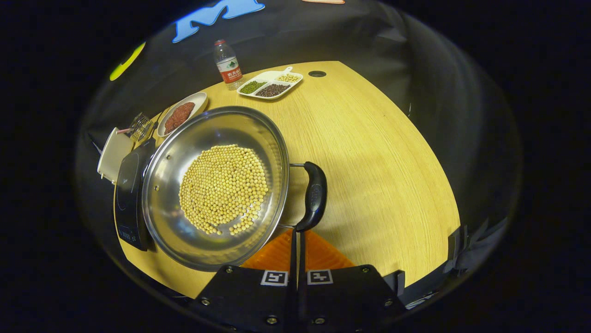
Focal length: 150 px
- pixel 364,76 to pixel 208,247 depth separation: 12.8in.
- pixel 328,63 depth value: 17.0in.
- pixel 321,72 distance to camera: 15.1in.
